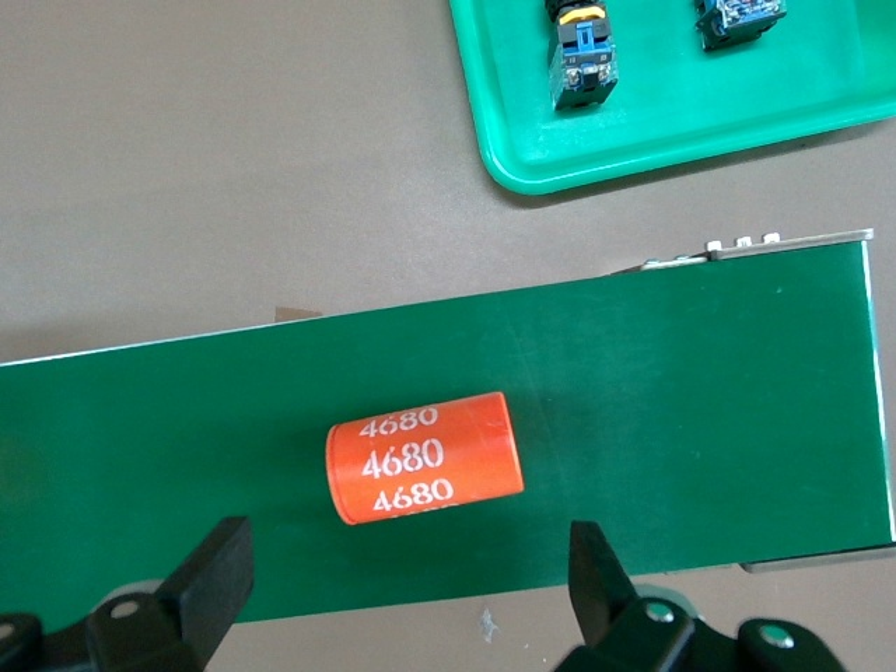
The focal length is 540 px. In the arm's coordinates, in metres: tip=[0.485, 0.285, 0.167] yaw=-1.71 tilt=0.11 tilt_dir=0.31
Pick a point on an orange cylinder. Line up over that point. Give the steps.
Orange cylinder: pixel (427, 458)
Where the gripper would land: (425, 501)
Offset right in the image ~ 0.002 m
Offset up in the image ~ 0.016 m
Image right, in the arm's axes = (cos(yaw), sin(yaw)) = (cos(-1.71), sin(-1.71)) = (-0.139, -0.990)
Image up, in the arm's axes = (-sin(yaw), cos(yaw)) = (0.990, -0.139)
Move = offset right * image right + offset up * image up = 0.002 * (-0.139, -0.990) + 0.016 * (0.990, -0.139) = (0.016, -0.004) m
Goal = tip + move = (0.485, 0.285) + (0.016, -0.004) = (0.501, 0.281) m
Length of the move = sqrt(0.016**2 + (-0.004)**2) = 0.016 m
Lined up before moving (within 0.02 m)? 0.016 < 0.02, so yes
